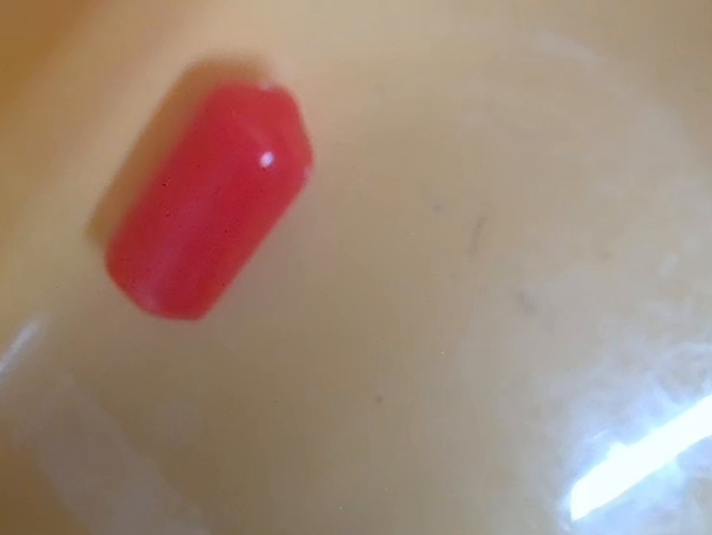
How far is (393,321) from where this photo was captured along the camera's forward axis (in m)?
0.072

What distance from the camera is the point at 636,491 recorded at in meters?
0.076

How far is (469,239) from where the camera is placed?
0.070 meters

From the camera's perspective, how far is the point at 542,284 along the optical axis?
0.232ft

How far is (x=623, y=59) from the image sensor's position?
65 millimetres

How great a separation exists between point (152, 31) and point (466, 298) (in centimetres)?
4.0

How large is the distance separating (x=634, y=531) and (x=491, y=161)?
4.4 centimetres

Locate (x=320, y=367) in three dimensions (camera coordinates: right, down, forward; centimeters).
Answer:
(-0.4, 1.1, 7.4)

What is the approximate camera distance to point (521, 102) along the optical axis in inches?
2.63

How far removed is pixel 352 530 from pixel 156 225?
1.64 inches

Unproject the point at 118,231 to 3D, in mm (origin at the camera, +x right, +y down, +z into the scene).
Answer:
(-26, -3, 70)

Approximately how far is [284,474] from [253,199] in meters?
0.032

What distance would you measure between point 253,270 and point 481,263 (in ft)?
0.080

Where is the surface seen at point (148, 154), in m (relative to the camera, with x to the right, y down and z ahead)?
(-0.022, -0.011, 0.068)

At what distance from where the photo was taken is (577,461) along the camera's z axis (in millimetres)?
75

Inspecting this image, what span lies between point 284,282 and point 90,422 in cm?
3.0

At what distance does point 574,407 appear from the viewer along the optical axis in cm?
7.4

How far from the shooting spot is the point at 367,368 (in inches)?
2.90
